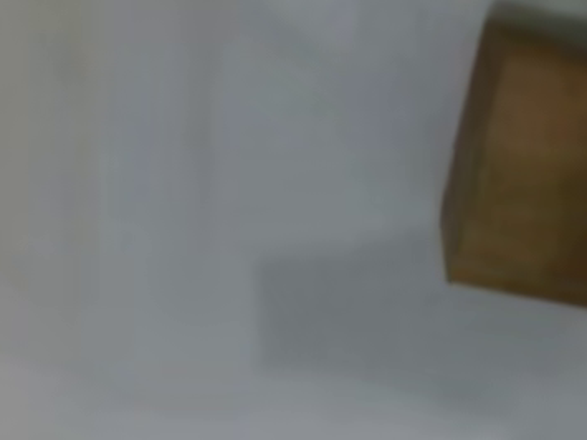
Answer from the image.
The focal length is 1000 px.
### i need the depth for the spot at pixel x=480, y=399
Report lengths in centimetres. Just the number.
17.4

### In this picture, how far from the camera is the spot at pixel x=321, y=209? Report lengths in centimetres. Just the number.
16.3

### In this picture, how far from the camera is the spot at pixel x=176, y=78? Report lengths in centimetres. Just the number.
15.7

